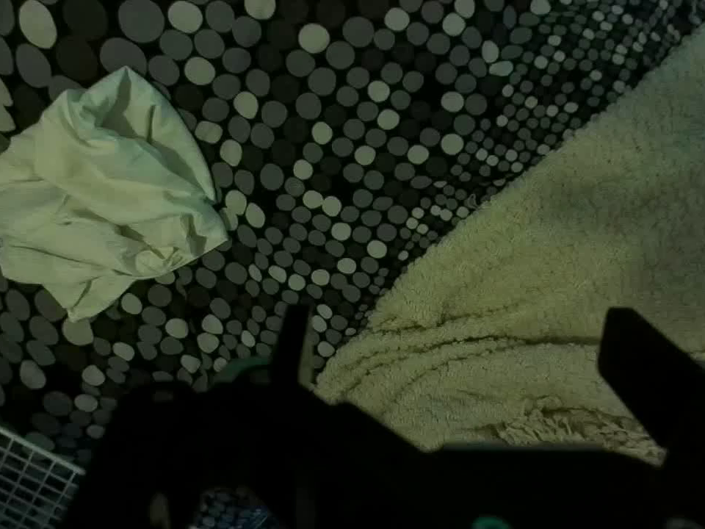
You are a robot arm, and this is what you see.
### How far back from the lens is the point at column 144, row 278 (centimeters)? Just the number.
66.0

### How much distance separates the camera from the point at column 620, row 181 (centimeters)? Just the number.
54.9

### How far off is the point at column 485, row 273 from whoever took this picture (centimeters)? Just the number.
59.8

